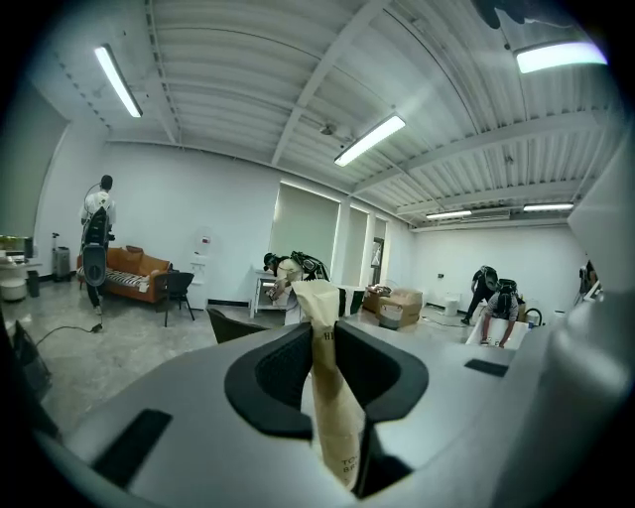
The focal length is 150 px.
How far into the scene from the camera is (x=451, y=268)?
3.74m

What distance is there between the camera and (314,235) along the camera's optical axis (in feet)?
10.96

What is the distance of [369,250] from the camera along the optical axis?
4.04 meters

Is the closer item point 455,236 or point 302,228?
point 302,228

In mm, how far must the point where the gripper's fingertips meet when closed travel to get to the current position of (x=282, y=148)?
2648

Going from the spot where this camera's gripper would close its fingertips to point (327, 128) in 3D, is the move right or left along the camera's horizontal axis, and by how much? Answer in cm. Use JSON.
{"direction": "right", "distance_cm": 8.1}

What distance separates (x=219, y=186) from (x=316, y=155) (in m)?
1.82

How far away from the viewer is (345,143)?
204.2 cm

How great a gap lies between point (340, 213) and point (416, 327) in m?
3.02

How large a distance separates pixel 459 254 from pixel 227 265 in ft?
19.59

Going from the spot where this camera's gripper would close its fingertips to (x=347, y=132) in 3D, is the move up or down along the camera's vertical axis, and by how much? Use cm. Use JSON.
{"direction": "up", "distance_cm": 149.0}

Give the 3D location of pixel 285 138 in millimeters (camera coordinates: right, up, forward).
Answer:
(-504, 1614, 1848)

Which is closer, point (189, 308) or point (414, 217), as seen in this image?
point (189, 308)

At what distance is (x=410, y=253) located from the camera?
15.997 ft

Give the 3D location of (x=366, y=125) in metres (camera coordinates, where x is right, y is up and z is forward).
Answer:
(0.620, 1.661, 1.614)

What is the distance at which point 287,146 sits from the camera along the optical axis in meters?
2.26

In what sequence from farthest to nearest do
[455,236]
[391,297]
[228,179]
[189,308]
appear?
[455,236], [391,297], [228,179], [189,308]

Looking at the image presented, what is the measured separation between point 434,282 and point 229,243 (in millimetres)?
5731

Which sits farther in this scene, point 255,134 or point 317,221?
point 317,221

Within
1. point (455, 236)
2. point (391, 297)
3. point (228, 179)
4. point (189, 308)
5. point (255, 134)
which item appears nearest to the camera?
point (189, 308)

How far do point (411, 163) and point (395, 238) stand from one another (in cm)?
280.1

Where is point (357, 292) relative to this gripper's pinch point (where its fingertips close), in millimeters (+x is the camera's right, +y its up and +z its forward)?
(767, -823, 2866)

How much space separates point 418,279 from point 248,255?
17.270 feet

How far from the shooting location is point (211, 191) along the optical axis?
221.4 cm

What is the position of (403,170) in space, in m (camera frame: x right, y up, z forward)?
(1.388, 1.332, 2.143)

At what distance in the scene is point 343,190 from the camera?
10.947 feet

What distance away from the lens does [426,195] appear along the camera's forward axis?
312.1cm
